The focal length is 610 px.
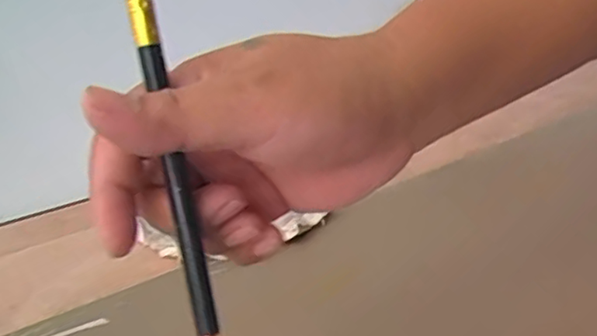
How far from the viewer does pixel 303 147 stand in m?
0.221

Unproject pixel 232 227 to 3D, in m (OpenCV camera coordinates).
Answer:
(-0.027, 0.025, 0.252)

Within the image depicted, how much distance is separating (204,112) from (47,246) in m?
0.356

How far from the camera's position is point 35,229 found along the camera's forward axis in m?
0.548

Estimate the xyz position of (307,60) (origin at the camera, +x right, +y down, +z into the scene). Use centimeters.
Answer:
(0.3, -3.9, 22.2)

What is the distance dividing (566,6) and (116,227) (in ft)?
0.730

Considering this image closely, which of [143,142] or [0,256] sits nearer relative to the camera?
[143,142]

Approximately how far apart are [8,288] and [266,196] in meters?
0.277

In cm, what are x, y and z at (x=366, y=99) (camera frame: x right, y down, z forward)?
(2.6, -2.6, 22.6)

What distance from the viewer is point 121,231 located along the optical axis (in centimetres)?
22.4

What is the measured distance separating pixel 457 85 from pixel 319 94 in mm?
75

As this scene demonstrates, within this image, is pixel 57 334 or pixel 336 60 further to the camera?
pixel 57 334

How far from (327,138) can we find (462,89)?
0.257 feet

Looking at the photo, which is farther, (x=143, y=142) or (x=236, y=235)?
(x=236, y=235)

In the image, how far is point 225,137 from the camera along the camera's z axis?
0.213 metres

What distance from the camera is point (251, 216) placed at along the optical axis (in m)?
0.252

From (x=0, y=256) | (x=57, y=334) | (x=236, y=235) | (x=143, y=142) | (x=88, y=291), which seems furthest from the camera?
(x=0, y=256)

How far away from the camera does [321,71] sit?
22.1 centimetres

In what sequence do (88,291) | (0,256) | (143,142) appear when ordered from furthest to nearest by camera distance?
1. (0,256)
2. (88,291)
3. (143,142)

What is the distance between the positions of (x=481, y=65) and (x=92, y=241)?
1.197 feet

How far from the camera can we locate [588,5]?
0.291 m

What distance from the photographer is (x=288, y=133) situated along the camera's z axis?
21.6 centimetres

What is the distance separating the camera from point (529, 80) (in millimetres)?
289
